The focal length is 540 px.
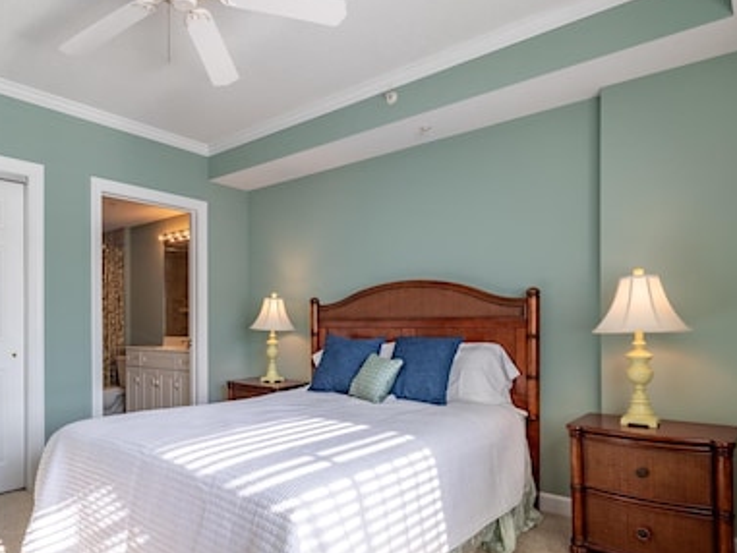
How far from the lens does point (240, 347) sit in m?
4.67

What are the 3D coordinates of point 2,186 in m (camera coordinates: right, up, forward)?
(-2.38, 0.59, 3.22)

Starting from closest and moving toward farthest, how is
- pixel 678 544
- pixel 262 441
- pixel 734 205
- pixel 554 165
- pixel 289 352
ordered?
pixel 262 441 < pixel 678 544 < pixel 734 205 < pixel 554 165 < pixel 289 352

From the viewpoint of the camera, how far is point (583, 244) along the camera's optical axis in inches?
130

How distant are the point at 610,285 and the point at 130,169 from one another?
10.6 ft

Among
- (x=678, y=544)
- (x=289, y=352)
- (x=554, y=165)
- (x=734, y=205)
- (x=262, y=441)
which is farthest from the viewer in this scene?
(x=289, y=352)

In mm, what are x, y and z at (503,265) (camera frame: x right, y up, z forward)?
(803, 47, 3529)

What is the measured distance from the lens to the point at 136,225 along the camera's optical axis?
243 inches

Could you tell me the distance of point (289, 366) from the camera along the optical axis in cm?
446

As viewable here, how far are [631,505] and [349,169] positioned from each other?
2.87 metres

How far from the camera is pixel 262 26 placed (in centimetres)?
279

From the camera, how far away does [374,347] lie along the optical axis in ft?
11.4

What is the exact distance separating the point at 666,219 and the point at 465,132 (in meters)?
1.30

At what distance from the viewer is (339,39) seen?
299 centimetres

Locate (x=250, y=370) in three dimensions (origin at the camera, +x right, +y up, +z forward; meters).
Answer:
(-1.08, -0.85, 4.69)

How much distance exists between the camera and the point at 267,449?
1891mm

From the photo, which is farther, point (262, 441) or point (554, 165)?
point (554, 165)

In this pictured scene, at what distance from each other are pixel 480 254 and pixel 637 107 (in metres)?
1.10

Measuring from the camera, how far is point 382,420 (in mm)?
2493

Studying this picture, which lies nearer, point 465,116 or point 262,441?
point 262,441

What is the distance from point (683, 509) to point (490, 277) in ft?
5.27

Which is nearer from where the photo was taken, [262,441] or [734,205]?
[262,441]

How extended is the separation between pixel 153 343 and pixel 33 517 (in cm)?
394
